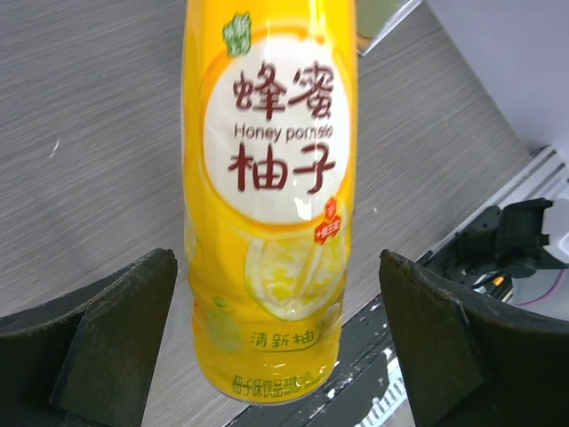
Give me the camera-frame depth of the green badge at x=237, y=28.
Approx. 9.4 centimeters

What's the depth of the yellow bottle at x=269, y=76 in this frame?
Approx. 9.5 centimeters

